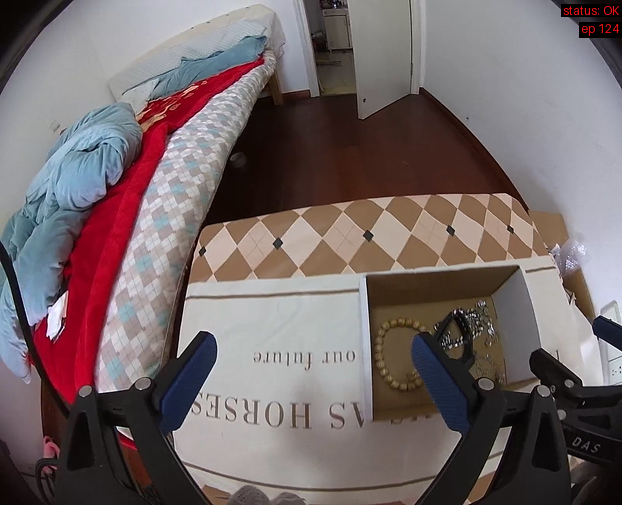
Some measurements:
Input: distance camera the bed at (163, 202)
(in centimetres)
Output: 40.2
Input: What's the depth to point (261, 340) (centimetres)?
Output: 25.6
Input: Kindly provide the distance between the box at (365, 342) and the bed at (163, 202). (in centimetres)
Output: 45.1
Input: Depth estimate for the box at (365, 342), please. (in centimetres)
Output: 17.3
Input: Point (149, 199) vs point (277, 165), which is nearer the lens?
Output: point (149, 199)
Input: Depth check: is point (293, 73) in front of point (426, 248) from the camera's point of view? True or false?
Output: false
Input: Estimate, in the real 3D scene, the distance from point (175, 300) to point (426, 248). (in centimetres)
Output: 39.3
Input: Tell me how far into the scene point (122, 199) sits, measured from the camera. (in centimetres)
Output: 37.9
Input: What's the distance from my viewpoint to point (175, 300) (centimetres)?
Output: 35.2
